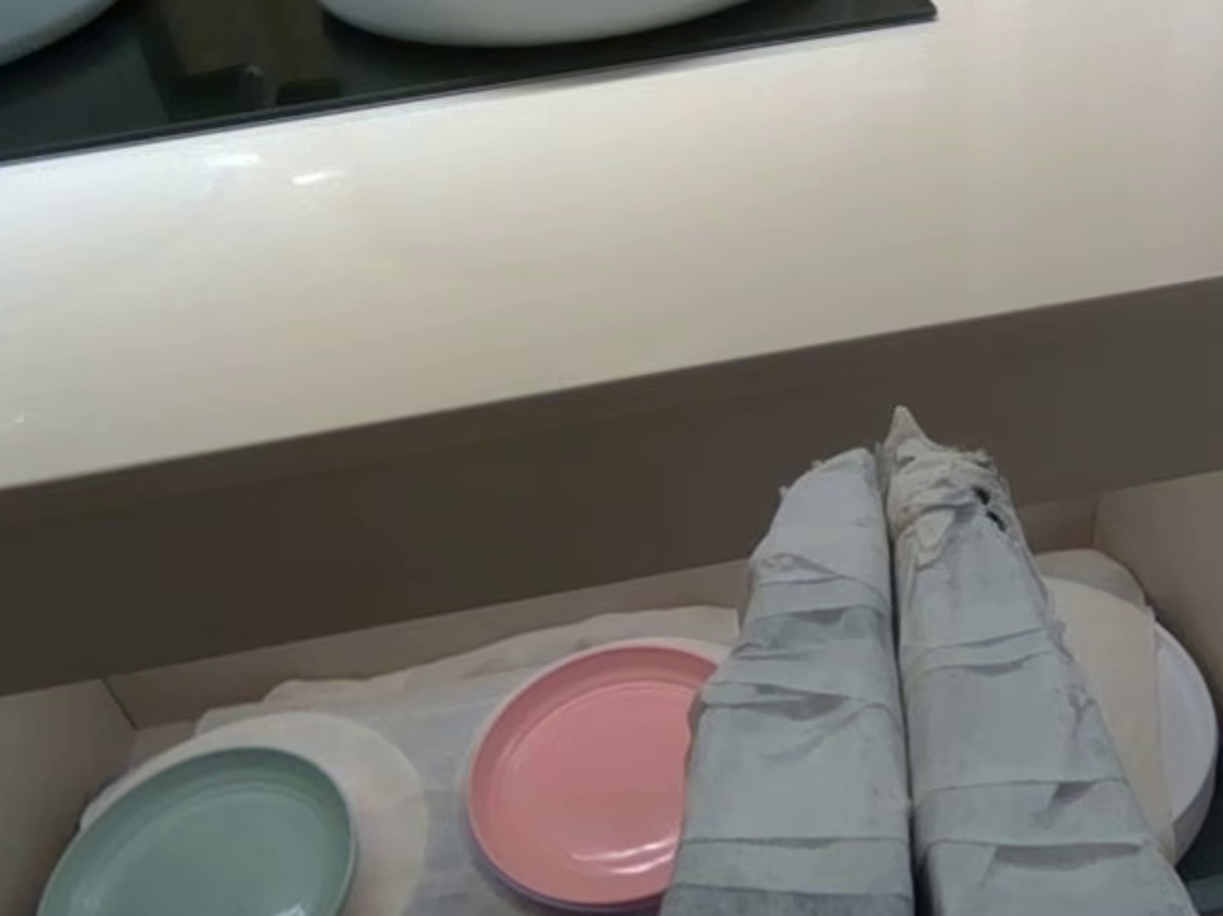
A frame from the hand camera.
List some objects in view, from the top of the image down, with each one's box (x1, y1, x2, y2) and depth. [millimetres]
white plate: [1155, 625, 1219, 854]; 807 mm
pink plate: [465, 640, 720, 910]; 799 mm

